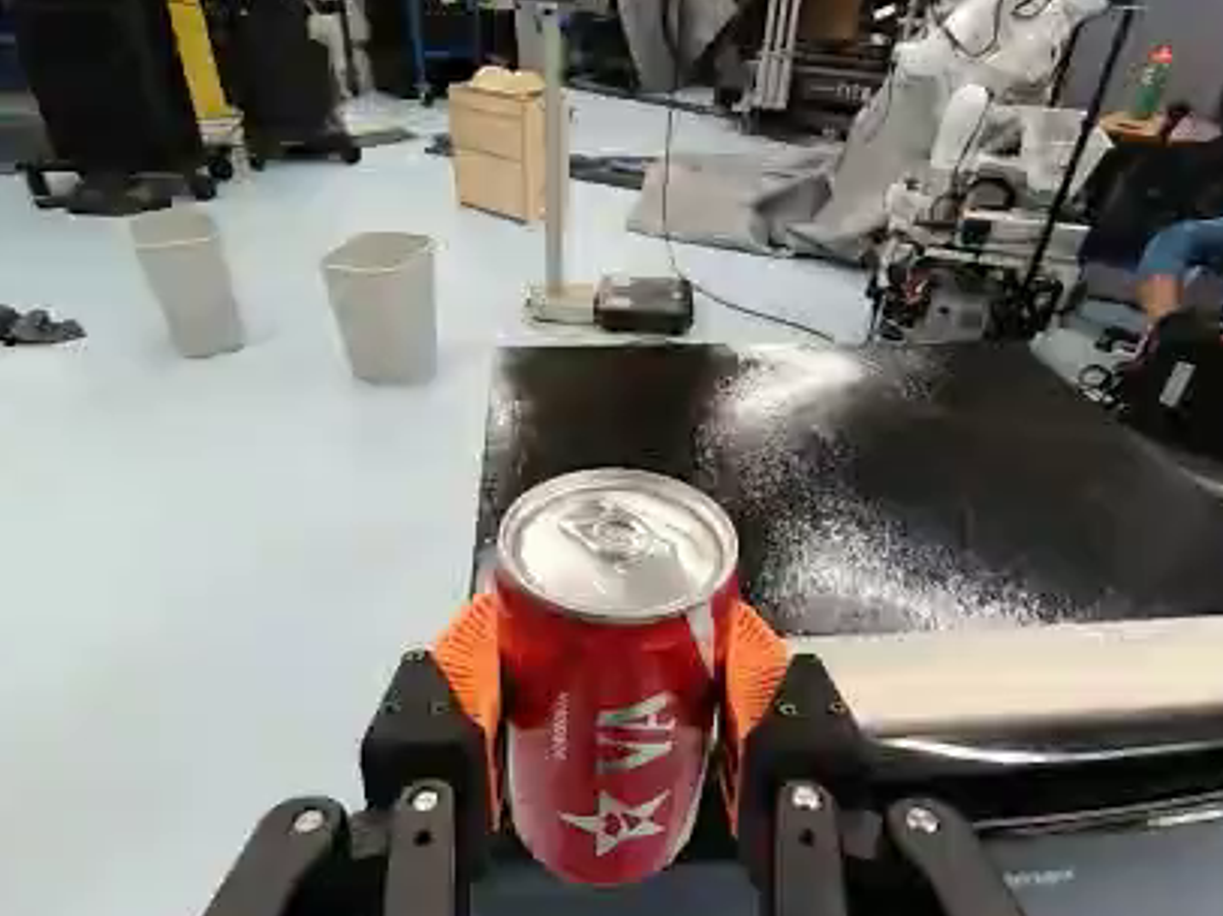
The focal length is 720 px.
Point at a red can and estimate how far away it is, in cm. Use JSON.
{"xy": [616, 555], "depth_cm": 19.0}
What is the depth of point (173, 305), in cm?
217.9
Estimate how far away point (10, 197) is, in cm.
360.1
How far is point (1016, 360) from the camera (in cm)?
60.9
